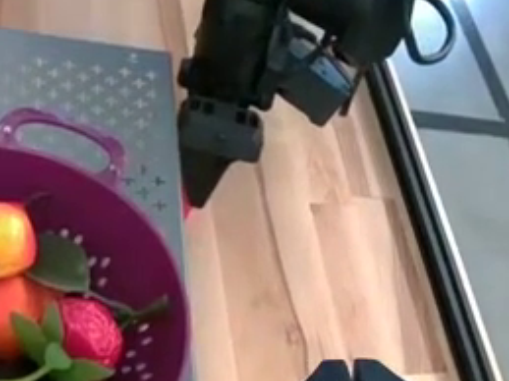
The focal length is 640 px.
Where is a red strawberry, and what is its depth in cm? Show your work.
Position in the image: (91, 326)
Endpoints: (91, 301), (91, 358)
Apparent span = 358 - 301 = 57 px
True span ~ 2.0 cm
Depth = focal length * true span / apparent span = 640 * 2.0 / 57 = 22.5 cm
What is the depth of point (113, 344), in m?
0.227
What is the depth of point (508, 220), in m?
1.978
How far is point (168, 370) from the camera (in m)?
0.235
